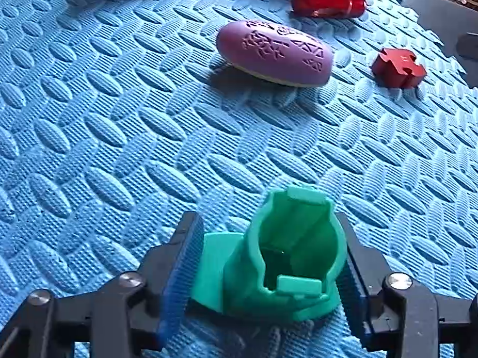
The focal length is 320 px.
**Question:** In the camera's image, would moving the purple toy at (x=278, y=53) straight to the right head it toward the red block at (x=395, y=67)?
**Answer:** Yes

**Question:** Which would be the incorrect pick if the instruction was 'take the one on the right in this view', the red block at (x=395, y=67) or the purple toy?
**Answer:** The purple toy

